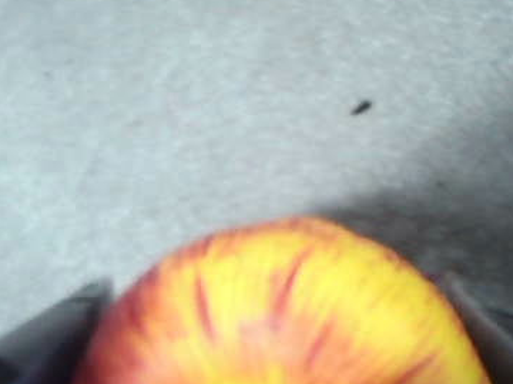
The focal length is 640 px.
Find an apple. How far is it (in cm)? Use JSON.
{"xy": [284, 339], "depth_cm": 8.3}
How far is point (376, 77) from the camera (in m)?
0.14
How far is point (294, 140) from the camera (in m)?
0.15
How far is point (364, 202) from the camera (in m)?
0.14
